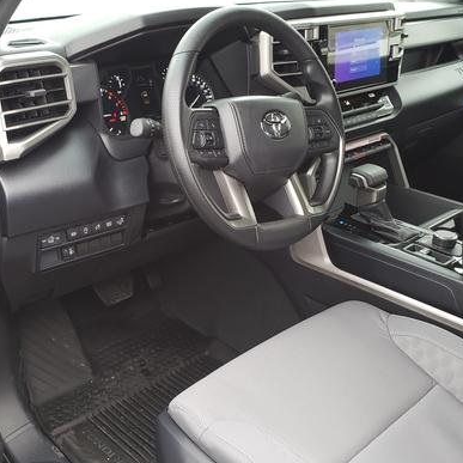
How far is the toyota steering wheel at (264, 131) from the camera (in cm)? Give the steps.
Endpoints: (256, 7), (256, 250)
Actual size ≈ 39.5 cm
Size in pixels = 250 - 7 = 243 px
Focal length ≈ 570 px
Distance from the camera = focal length * actual size / size in pixels = 570 * 39.5 / 243 = 92.7 cm
